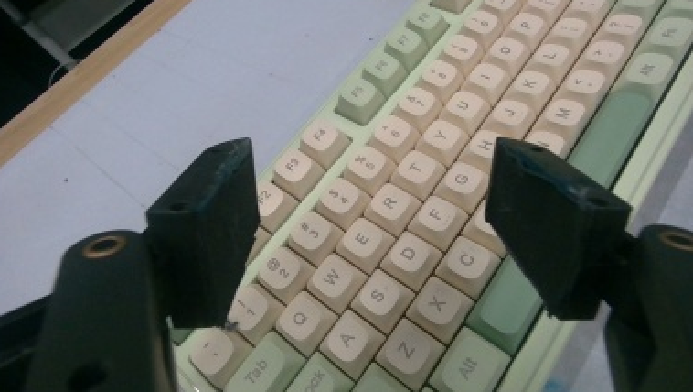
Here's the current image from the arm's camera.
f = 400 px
Is pixel column 269, row 308 more distant from the camera than 11 in? Write 1 for yes and 0 for no.
0

Is pixel column 302, row 200 more distant from the camera than 10 in? Write 1 for yes and 0 for no.
0

Is pixel column 578, row 19 more distant from the camera than 3.7 in? Write 1 for yes and 0 for no.
1

Is pixel column 364, row 262 more distant from the camera than 3 in? Write 1 for yes and 0 for no.
1

Is pixel column 613, row 103 more distant from the camera than 4 in? Write 1 for yes and 0 for no.
1

Is pixel column 262, row 184 more distant from the camera than 4 in? Write 1 for yes and 0 for no.
1

